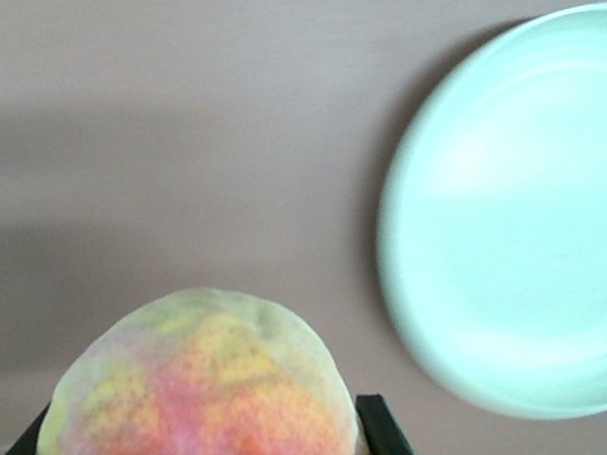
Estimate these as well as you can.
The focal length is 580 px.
Prompt: what depth is point (445, 367) at
Give it in centimeters. Number only.
Response: 32.7

Prompt: What's the distance to point (500, 314) from the camera position? Give it in centimeters. Number only.
Response: 33.8

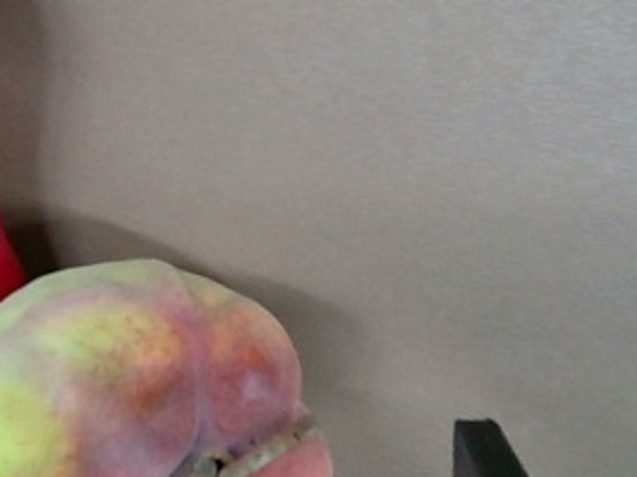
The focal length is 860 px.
Prompt: what depth is point (198, 271) at
Give it in centimeters. Number only.
Response: 20.0

Prompt: What's the distance to point (469, 200) from the camera position? Give it in centimeters. Number only.
Response: 20.4

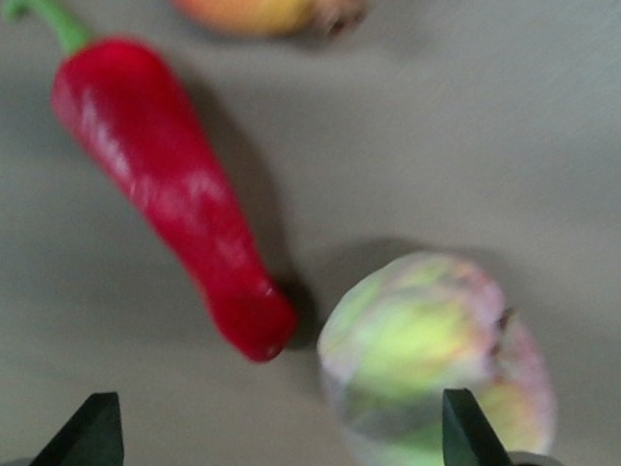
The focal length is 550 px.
Prompt: what depth is point (600, 265) at
Give it in centimeters. Number only.
Response: 20.0

Prompt: What's the distance to point (487, 386) from the camera position? Give it in centimeters. Number only.
Response: 15.4

